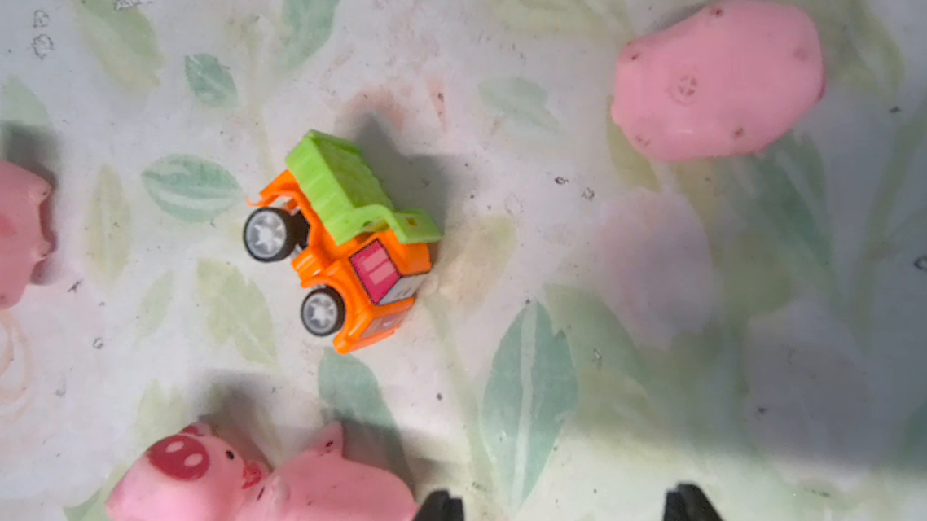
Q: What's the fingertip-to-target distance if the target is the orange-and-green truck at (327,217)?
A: Approx. 8.2cm.
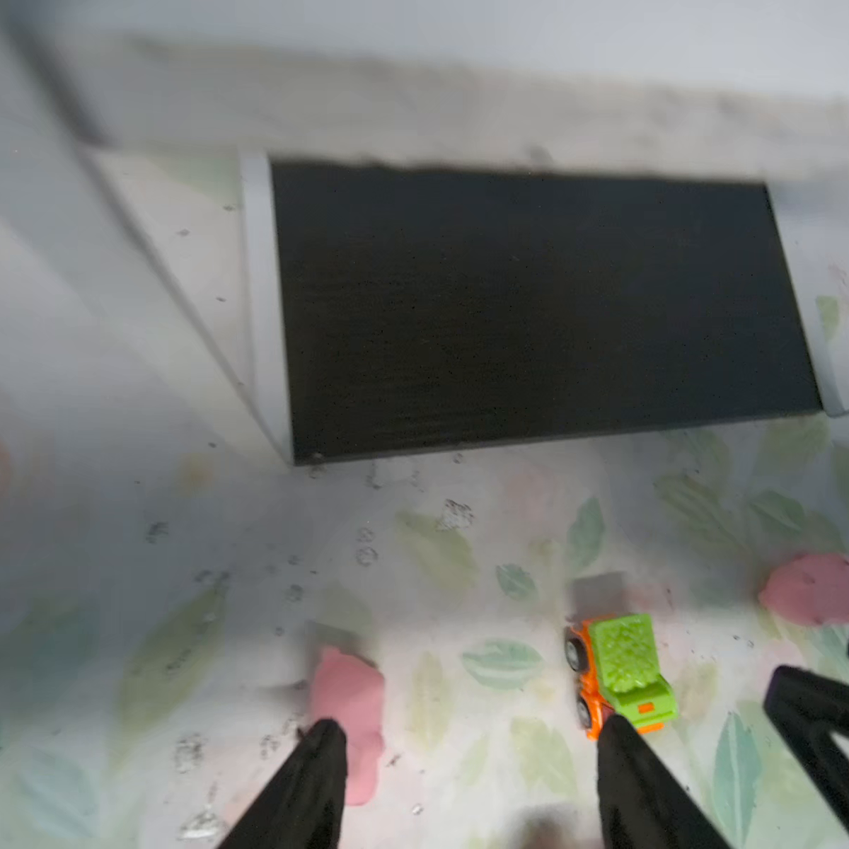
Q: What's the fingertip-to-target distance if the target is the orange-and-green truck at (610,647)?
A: Approx. 11.3cm.
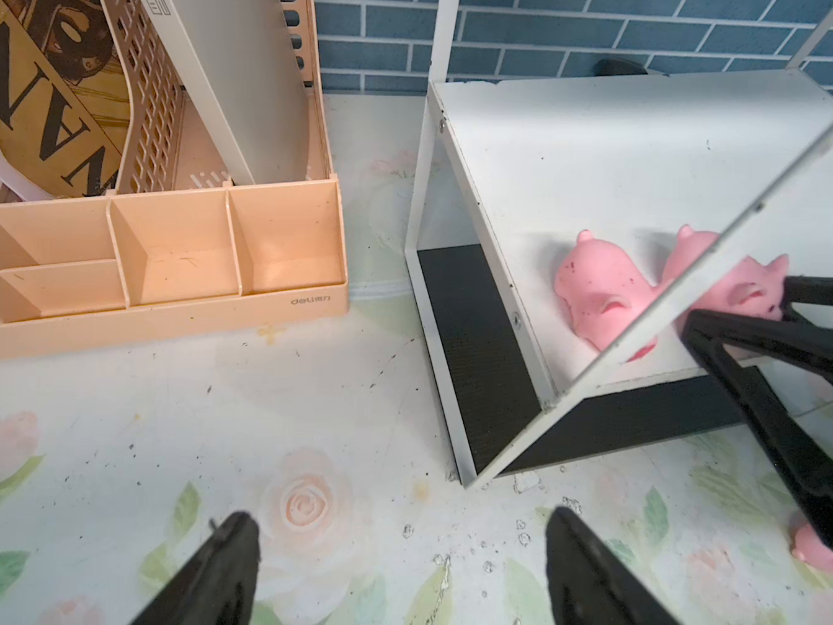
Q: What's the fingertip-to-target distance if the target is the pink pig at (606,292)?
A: Approx. 10.9cm.
